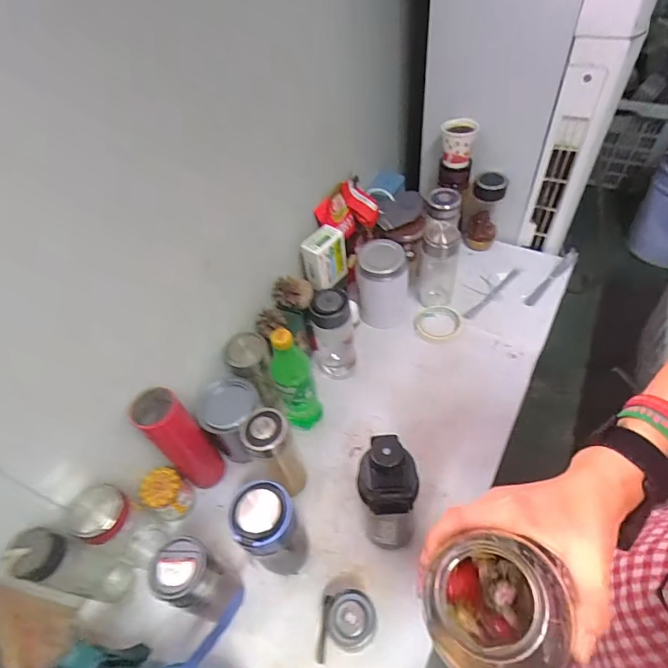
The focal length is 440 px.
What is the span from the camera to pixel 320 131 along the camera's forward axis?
68.3cm

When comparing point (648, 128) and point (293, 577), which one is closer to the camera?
point (293, 577)

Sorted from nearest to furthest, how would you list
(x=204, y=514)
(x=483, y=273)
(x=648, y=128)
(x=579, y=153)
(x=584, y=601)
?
(x=584, y=601) → (x=204, y=514) → (x=579, y=153) → (x=483, y=273) → (x=648, y=128)

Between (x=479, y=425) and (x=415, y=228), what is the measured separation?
1.255 ft

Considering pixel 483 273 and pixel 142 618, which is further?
pixel 483 273

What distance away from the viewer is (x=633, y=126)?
53.60 inches

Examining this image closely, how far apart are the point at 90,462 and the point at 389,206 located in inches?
31.59

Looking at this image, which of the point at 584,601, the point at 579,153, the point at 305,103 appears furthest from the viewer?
the point at 579,153

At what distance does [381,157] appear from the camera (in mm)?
853

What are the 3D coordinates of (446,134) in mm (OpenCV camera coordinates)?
(199, -352, 778)

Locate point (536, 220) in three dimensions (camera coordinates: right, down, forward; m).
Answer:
(0.413, -0.232, 0.900)

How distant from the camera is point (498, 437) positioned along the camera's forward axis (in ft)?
2.361

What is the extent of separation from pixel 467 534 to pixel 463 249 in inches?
29.45

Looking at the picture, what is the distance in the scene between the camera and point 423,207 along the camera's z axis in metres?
0.860

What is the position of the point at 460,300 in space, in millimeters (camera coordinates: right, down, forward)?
(255, -68, 889)

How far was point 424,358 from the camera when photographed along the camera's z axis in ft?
2.724

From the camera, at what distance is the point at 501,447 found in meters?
0.709

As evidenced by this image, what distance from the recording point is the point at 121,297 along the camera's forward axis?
31.80 inches

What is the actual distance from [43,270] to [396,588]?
0.744 meters

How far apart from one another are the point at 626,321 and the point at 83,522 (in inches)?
56.02

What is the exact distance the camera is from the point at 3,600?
500mm

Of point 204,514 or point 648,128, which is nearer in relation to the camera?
point 204,514

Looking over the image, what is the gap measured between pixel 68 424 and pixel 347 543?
617 millimetres
